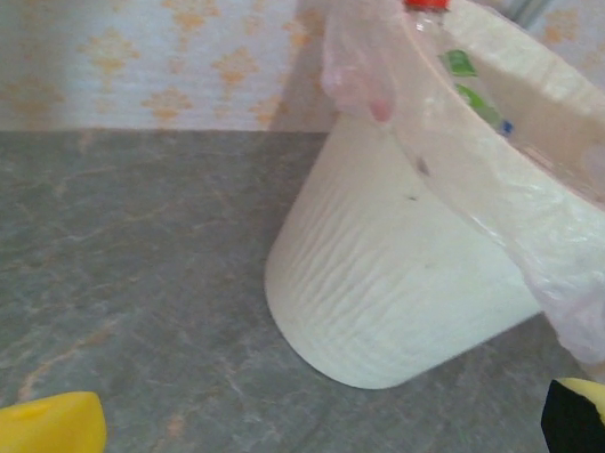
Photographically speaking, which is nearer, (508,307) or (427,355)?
(508,307)

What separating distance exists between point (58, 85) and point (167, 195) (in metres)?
0.15

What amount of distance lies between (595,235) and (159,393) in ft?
1.10

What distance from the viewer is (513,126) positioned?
1.485ft

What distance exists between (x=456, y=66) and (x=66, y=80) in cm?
38.3

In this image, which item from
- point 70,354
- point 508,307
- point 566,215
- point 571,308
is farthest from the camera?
point 70,354

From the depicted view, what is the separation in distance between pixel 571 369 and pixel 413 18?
1.834 ft

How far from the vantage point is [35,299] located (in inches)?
14.89

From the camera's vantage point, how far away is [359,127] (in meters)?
0.32

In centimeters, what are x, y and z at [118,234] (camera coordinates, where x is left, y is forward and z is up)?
(18.3, 45.1, -0.8)

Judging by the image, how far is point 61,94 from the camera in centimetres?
47.8

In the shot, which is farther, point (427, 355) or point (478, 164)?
point (427, 355)

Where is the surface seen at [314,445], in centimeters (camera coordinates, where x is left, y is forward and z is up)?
(-1.1, 39.7, -19.7)

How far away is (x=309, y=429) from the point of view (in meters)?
0.41

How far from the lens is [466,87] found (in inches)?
14.28

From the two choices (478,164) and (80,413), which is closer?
(80,413)

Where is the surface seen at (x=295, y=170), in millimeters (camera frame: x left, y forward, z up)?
(10, 633, 78)

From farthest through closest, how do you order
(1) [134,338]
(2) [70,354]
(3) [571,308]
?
1. (1) [134,338]
2. (2) [70,354]
3. (3) [571,308]

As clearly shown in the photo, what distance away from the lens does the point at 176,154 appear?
1.824ft

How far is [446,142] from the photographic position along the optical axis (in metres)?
0.25

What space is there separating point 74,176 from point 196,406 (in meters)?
0.27

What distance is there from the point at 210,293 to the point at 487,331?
261 millimetres

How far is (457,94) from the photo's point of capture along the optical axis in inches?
9.61
